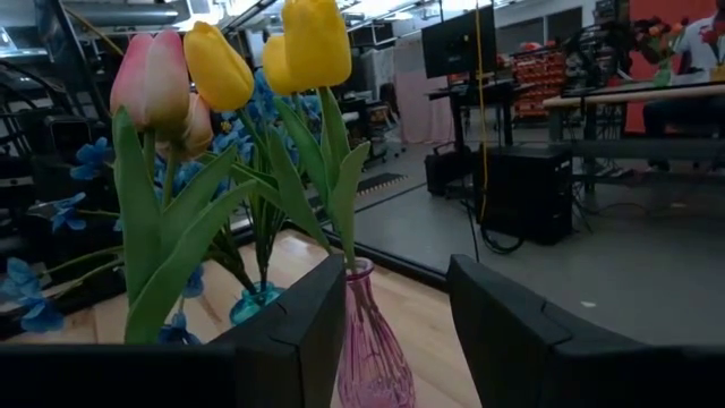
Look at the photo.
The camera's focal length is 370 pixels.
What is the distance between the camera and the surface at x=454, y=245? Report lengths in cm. 238.6 centimeters
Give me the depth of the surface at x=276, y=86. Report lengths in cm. 21.9 centimeters
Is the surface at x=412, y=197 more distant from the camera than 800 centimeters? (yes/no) no
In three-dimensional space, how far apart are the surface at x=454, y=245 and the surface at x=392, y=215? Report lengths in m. 0.798 meters
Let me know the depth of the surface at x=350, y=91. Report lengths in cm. 485.2 centimeters
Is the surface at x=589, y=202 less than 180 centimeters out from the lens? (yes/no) no
